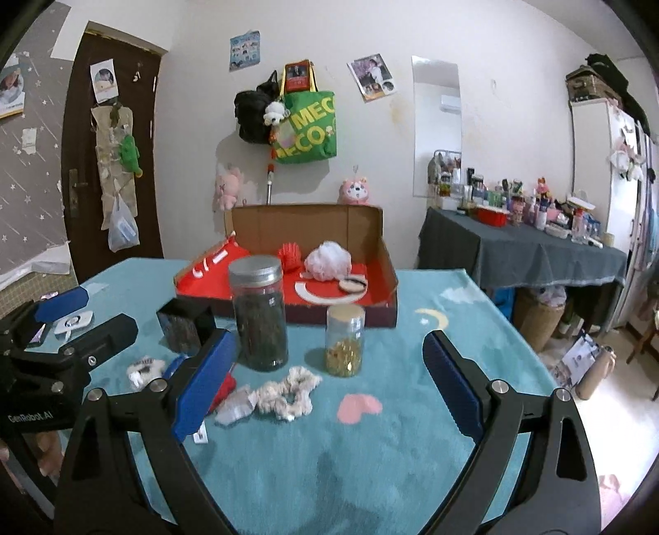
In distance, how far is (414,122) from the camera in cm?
120.7

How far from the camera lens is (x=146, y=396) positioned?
0.057 m

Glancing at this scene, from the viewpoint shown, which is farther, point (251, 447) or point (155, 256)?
point (155, 256)

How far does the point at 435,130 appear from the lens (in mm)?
1208

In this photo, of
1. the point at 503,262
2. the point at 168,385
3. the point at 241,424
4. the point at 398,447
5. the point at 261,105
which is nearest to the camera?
the point at 168,385

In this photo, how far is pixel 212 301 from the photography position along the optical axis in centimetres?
35.6

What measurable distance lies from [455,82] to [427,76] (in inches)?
7.16

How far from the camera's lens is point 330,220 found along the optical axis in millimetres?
566

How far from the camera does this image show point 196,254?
1.634m

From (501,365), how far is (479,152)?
1412 mm

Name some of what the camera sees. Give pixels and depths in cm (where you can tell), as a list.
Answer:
- cluttered side table [523,250]: 72.5 cm
- beige scrunchie [286,391]: 22.9 cm
- red yarn ball [225,389]

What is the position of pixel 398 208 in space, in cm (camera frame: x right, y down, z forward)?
(40.9, -30.7, 139.4)

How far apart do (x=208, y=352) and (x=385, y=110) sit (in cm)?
146.8

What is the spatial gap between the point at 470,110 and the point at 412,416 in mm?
1591

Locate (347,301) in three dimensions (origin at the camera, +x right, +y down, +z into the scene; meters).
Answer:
(0.035, 0.066, 0.430)

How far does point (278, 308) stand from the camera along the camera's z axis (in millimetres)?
262

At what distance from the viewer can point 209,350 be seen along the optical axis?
3.56 inches

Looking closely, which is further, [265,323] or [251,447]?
[265,323]
